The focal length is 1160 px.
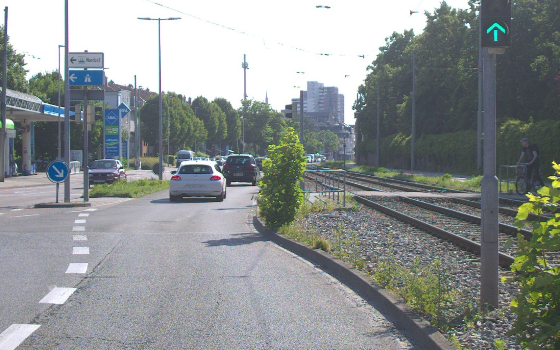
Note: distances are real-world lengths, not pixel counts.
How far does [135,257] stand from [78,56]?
20.2 meters

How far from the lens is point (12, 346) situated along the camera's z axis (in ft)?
30.4

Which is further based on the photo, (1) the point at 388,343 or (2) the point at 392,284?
(2) the point at 392,284

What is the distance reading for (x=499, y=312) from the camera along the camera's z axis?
10438 mm

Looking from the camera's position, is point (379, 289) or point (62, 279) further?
point (62, 279)

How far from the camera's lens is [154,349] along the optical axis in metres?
9.25

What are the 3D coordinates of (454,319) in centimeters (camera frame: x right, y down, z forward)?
(150, 123, 996)

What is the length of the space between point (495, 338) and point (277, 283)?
508cm

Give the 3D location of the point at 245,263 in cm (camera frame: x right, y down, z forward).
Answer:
(-50, 125, 1656)

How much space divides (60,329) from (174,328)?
102 cm

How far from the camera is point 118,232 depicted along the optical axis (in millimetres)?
23229

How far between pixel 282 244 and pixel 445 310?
10336 mm

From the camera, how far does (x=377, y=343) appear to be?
9690 millimetres

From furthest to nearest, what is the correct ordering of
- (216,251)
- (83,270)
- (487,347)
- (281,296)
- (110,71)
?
(110,71) → (216,251) → (83,270) → (281,296) → (487,347)

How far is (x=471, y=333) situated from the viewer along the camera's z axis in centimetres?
965

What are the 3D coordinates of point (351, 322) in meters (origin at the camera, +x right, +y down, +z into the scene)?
(0.67, 1.37, 10.89)

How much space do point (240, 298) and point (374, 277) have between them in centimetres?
215

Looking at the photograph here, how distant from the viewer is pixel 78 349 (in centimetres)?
919

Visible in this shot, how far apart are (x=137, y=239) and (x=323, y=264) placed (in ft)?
19.0

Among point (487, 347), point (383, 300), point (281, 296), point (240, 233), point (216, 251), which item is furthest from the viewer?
point (240, 233)

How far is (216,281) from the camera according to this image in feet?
46.6

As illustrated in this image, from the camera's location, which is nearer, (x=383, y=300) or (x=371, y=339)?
(x=371, y=339)

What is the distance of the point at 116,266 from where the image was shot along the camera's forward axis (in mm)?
16033
